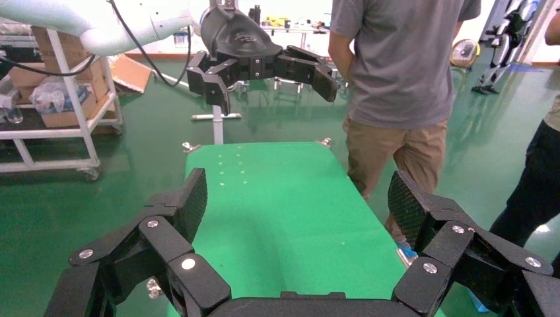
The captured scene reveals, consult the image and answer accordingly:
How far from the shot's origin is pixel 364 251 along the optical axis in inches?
31.82

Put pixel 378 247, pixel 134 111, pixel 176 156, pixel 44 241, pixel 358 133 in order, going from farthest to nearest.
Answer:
pixel 134 111 > pixel 176 156 > pixel 44 241 > pixel 358 133 > pixel 378 247

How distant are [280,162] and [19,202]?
2111 mm

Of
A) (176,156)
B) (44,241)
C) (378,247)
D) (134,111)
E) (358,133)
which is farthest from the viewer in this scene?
(134,111)

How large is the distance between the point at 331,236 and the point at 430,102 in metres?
0.672

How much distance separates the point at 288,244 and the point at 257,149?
0.560 meters

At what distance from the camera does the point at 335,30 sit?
1.061 meters

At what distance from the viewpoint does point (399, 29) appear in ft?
3.181

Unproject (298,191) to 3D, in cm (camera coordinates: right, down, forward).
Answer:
(5.9, 10.9, 104.4)

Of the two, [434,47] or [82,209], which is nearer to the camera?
[434,47]

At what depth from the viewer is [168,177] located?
2.343 m

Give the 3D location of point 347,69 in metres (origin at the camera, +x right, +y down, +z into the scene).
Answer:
(0.271, -0.379, 1.183)

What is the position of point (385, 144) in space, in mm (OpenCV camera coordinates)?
(443, -71, 1224)

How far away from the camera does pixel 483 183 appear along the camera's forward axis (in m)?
2.618

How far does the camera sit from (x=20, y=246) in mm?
1736

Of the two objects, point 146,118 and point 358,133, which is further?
point 146,118

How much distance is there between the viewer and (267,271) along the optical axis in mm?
755

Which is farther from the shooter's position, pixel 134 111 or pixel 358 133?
pixel 134 111

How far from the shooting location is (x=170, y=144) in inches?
110.65

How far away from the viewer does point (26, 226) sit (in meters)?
1.869

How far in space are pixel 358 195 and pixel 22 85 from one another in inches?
99.46

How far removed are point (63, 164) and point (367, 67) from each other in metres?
2.357

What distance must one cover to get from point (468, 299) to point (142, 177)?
2378 mm
